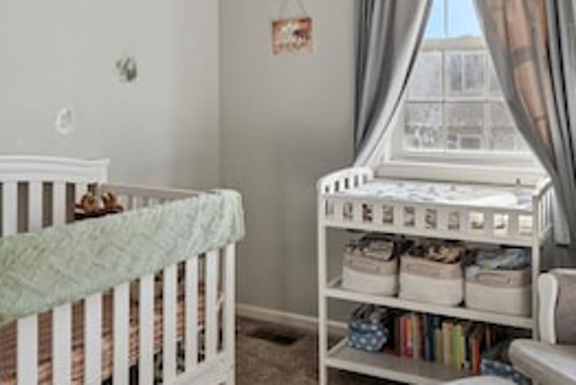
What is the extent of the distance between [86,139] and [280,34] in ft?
3.67

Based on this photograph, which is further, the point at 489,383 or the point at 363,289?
the point at 363,289

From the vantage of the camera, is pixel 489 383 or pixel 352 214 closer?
pixel 489 383

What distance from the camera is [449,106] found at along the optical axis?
3017 millimetres

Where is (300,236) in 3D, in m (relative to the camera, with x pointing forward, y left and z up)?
(3.46, -0.08, -0.21)

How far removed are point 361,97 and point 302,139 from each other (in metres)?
0.46

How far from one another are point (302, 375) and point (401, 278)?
670 mm

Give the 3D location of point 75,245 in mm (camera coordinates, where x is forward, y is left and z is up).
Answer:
(1973, 610, -140)

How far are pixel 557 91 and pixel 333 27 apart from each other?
45.9 inches

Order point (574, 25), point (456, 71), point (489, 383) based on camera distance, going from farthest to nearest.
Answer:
point (456, 71), point (574, 25), point (489, 383)

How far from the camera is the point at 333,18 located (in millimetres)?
3163

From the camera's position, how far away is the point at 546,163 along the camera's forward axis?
2593 millimetres

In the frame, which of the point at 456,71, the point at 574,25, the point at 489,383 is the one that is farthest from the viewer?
the point at 456,71

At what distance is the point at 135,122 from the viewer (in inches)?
124

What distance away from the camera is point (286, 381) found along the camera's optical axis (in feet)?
9.63

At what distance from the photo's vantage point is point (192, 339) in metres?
2.50

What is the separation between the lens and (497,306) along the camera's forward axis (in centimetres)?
247

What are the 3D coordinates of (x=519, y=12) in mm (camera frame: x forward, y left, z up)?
(2580, -987, 765)

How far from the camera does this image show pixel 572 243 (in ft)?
8.48

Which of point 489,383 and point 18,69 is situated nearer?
point 489,383

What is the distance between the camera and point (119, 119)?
121 inches

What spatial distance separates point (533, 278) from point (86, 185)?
189 cm

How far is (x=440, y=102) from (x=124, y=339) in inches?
69.3
